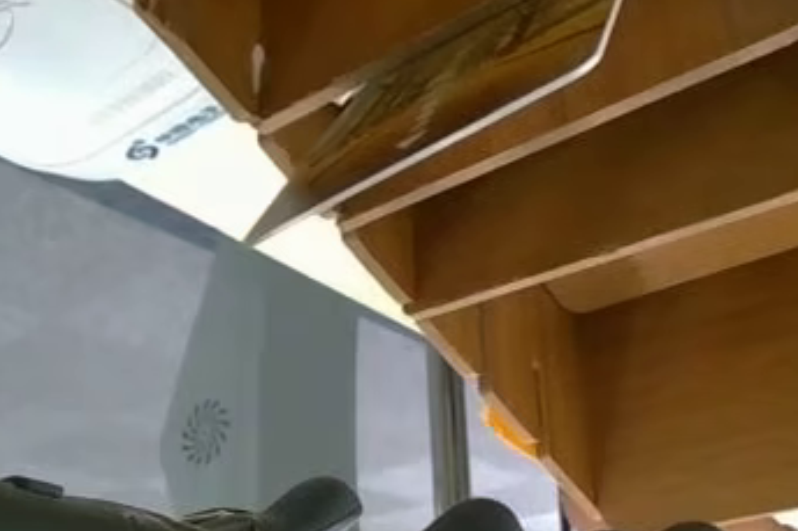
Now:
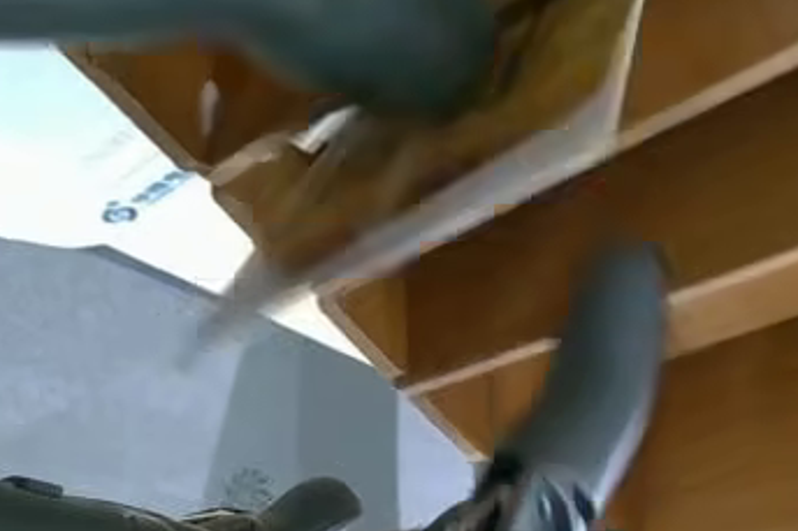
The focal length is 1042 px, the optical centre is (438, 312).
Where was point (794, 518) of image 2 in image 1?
[734, 436]
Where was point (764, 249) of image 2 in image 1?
[720, 206]
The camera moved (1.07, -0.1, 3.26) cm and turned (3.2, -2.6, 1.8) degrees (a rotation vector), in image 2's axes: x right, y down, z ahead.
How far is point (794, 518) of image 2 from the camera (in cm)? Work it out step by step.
In image 1: (734, 436)
Lens distortion: small
With the camera's turn undone = (734, 436) rotated by (-3.2, 2.6, -1.8) degrees = (793, 487)
Parallax in y = 487 - 518 = -31 px
Pixels from centre = 487 - 312 = 175 px
Depth = (focal length · move down - pixels from centre · move ahead) / parallax = (1042 · (-0.1) - 175 · 3.26) / (-31) = (-104.2 - 570.5) / (-31) = -674.7 / (-31) = 21.8 cm
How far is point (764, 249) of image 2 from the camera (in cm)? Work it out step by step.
In image 1: (720, 206)
Lens distortion: small
With the camera's turn undone = (720, 206) rotated by (-3.2, 2.6, -1.8) degrees = (767, 254)
Parallax in y = 254 - 249 = 5 px, too small to triangulate
Estimated depth ≈ 15.7 cm
